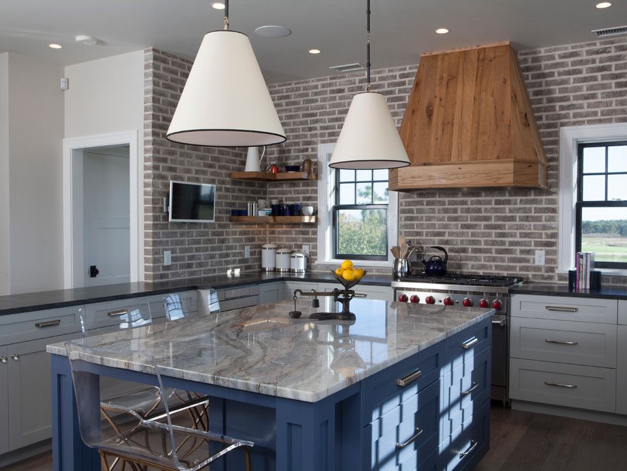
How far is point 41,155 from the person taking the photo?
5.28 metres

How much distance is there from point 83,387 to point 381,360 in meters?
1.13

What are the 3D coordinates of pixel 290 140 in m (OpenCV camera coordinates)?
(-0.25, -0.99, 6.17)

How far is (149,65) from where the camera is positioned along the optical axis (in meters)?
4.94

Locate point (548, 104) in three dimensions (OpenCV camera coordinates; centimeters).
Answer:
(196, -109, 486)

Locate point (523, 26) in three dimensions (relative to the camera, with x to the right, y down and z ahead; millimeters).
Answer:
(1549, -1542, 4316)

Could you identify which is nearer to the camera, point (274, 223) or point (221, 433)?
point (221, 433)

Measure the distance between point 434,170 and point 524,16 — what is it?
129 cm

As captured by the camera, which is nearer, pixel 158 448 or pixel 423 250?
pixel 158 448

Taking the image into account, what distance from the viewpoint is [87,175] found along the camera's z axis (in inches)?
223

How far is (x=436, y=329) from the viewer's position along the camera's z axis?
9.03 feet

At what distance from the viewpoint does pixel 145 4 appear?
12.9ft

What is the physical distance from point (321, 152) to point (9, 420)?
3698mm

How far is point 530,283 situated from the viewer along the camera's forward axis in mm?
4796

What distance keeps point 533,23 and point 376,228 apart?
235 cm

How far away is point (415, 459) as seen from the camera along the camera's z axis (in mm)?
2526

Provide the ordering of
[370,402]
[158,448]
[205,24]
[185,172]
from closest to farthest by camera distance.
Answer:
1. [370,402]
2. [158,448]
3. [205,24]
4. [185,172]

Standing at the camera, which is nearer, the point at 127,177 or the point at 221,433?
the point at 221,433

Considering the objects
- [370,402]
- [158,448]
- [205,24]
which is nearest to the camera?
[370,402]

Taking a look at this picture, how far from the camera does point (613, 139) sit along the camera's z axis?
15.4 feet

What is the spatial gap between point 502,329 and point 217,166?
9.82 feet

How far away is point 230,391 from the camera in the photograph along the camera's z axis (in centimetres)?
193

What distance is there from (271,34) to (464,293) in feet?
8.19
